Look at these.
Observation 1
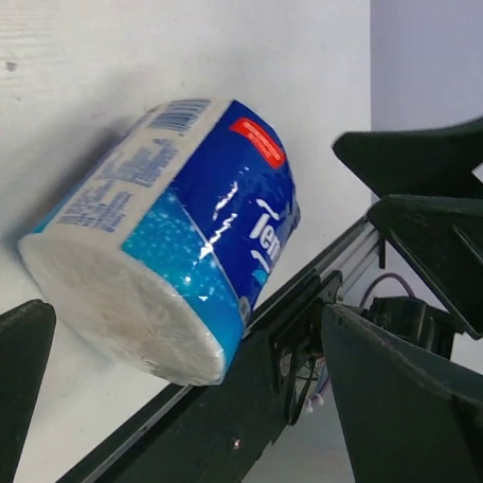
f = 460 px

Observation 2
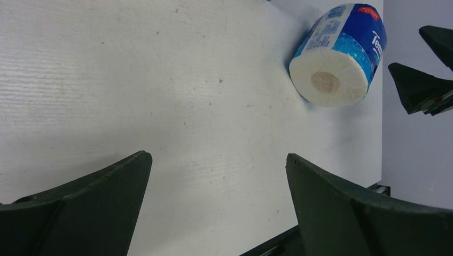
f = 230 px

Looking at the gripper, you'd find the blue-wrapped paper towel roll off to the right in this shot.
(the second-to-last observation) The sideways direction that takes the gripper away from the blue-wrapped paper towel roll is right.
